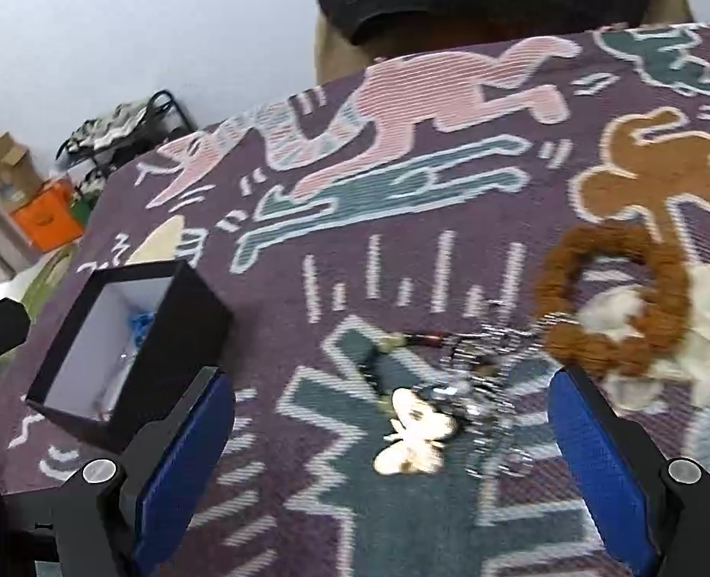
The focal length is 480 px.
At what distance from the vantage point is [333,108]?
0.438m

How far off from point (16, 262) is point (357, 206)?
2.906 metres

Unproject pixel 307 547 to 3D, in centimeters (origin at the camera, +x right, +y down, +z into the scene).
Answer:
(-2.4, 12.3, 20.2)

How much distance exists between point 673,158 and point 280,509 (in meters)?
0.319

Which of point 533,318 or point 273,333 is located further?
point 273,333

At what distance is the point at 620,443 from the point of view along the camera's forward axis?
79 mm

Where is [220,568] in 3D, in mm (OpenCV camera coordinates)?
(-70, 143, 208)

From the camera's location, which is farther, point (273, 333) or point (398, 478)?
point (273, 333)

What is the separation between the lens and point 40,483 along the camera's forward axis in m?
0.285

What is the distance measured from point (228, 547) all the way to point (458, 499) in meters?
0.119

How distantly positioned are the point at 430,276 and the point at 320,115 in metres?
0.245

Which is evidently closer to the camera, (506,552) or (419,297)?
(506,552)

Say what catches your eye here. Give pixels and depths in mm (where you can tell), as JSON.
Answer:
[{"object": "white butterfly pendant", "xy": [410, 447], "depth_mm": 212}, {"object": "silver chain", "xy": [492, 381]}, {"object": "dark bead string", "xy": [422, 338]}, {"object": "brown bead bracelet", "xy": [608, 296]}]

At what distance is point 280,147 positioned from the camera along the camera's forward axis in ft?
1.490

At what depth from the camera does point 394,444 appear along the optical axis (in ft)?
0.726

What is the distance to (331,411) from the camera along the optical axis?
247mm

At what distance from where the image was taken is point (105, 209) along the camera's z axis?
0.514 meters

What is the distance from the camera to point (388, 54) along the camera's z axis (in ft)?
1.865
